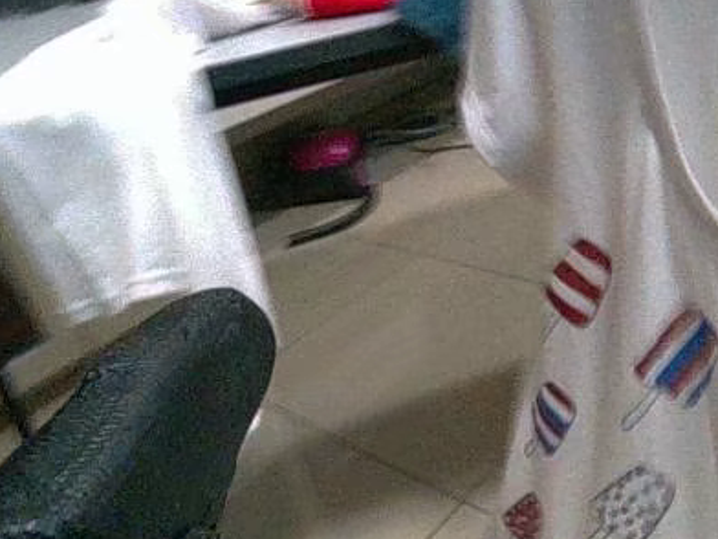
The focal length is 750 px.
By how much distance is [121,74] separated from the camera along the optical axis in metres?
0.482

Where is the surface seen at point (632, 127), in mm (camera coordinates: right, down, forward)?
(131, -68, 348)

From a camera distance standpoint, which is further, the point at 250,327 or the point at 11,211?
the point at 11,211

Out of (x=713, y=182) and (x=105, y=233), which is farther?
(x=105, y=233)

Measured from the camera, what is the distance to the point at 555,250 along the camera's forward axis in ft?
1.372

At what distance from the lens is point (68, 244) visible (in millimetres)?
493

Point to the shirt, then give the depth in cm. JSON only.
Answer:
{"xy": [711, 305], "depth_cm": 34.2}

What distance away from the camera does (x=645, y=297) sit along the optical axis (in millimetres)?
365

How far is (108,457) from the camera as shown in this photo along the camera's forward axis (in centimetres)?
6.6

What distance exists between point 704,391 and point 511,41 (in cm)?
20.6

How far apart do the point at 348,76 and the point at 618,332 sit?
254 millimetres

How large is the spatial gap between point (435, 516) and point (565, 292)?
2.322 ft

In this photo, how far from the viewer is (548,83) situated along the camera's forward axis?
1.254 ft

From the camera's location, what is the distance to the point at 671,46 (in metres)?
0.316

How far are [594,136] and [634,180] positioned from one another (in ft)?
0.107

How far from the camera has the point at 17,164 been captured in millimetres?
473

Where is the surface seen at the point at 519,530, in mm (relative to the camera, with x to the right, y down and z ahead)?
(115, 188, 527)

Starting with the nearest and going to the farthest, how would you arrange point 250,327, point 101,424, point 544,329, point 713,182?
1. point 101,424
2. point 250,327
3. point 713,182
4. point 544,329
